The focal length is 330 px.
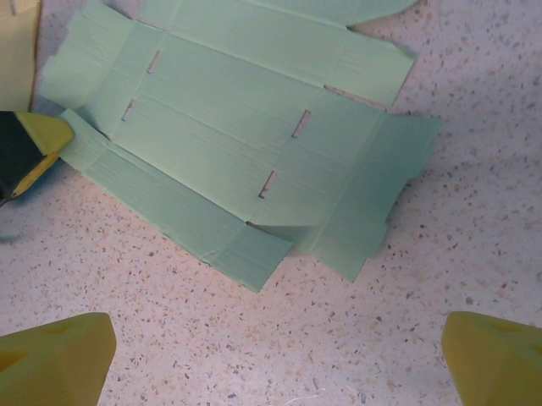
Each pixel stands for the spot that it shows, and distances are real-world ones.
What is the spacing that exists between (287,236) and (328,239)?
1.01 inches

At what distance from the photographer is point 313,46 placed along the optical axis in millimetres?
224

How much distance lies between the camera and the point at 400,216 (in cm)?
18.8

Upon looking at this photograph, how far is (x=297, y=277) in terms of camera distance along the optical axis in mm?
203

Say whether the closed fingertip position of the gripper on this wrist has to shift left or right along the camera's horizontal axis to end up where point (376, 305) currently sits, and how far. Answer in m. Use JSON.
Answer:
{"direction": "right", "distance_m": 0.057}

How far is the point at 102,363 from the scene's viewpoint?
0.089 meters

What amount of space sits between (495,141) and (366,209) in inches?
3.05

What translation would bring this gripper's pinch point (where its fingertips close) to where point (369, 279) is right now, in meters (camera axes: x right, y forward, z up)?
(0.054, 0.096, -0.007)

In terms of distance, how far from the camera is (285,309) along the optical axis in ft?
0.663

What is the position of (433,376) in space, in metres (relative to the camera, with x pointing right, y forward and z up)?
(0.083, 0.170, -0.088)

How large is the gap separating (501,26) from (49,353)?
25.1 cm

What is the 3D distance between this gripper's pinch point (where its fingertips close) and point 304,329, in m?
0.112

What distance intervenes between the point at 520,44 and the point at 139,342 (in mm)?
301

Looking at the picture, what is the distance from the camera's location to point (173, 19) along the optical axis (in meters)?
0.272

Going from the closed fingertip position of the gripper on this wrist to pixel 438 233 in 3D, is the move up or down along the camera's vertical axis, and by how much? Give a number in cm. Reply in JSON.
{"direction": "up", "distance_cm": 2.0}

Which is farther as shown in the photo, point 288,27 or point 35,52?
point 35,52

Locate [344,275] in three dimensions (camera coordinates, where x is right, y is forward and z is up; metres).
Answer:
(0.042, 0.194, -0.040)

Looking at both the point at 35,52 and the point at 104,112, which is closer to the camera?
the point at 104,112

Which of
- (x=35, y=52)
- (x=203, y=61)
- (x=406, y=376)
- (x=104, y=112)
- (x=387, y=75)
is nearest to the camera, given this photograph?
(x=406, y=376)

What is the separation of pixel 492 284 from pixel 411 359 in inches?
2.25

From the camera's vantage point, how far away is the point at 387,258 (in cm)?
18.7

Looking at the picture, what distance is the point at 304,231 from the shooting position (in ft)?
0.676

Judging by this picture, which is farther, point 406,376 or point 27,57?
point 27,57

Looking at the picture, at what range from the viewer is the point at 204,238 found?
0.229m

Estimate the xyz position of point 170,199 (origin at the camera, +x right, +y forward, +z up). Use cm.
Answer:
(-7.5, 24.4, 0.5)

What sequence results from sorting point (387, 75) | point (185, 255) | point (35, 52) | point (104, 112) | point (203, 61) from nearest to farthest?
point (387, 75)
point (185, 255)
point (203, 61)
point (104, 112)
point (35, 52)
